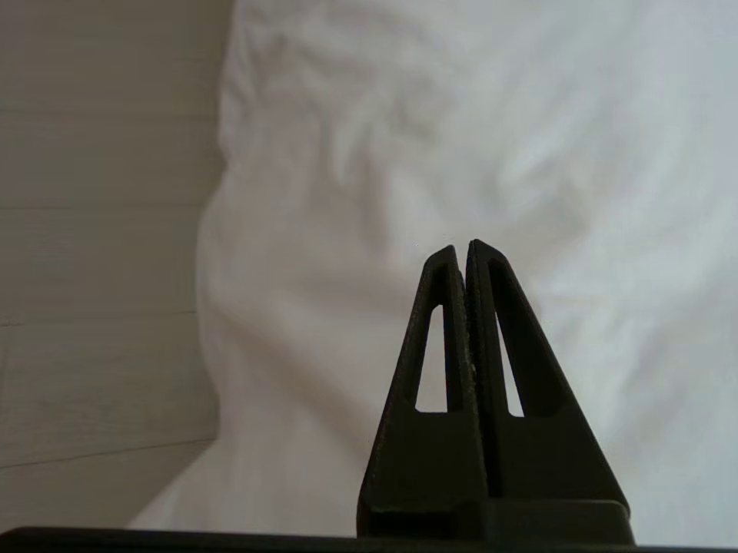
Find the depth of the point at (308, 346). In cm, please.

23.7 centimeters or so.

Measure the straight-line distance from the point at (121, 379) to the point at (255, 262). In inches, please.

roughly 21.3 inches

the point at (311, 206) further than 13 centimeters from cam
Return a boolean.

True

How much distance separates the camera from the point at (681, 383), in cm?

Looks like 18.9 centimeters.

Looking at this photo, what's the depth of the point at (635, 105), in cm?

Depth: 25.3 centimeters.

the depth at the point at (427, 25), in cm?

Looks like 28.8 centimeters.

